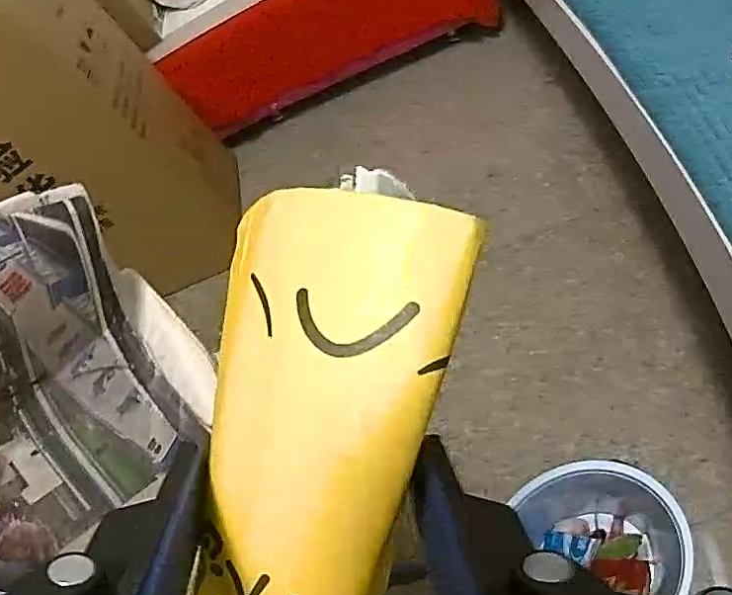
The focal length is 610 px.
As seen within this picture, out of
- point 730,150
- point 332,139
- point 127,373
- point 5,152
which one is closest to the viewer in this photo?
point 127,373

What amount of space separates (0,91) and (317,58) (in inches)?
29.37

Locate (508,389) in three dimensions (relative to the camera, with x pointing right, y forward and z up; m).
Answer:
(0.241, 1.003, -0.154)

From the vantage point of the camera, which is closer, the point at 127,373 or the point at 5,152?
the point at 127,373

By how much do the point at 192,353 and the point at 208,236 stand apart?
1.140 metres

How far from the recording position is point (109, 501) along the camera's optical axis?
0.181 m

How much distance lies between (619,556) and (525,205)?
0.685m

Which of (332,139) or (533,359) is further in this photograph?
(332,139)

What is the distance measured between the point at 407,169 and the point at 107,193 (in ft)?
2.104

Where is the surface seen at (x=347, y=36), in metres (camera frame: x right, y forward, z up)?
(-0.035, 1.329, 0.608)

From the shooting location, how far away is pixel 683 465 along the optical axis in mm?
825

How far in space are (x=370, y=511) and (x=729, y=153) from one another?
0.654 m

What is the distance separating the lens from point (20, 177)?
1.038m

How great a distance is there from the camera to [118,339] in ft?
0.656

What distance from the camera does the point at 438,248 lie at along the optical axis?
0.102 m

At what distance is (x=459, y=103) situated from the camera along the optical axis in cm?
135.5

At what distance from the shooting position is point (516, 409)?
0.982m

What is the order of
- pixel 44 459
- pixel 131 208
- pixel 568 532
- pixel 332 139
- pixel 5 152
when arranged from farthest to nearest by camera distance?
pixel 332 139 > pixel 131 208 > pixel 5 152 > pixel 568 532 > pixel 44 459

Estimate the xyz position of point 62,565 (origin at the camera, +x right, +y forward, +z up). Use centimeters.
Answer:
(-4.2, 7.2, -3.8)

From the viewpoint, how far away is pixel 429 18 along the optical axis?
1.328 metres

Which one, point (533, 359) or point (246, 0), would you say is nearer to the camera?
point (533, 359)

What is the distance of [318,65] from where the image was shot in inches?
54.53

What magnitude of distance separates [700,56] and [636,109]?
11.6 cm
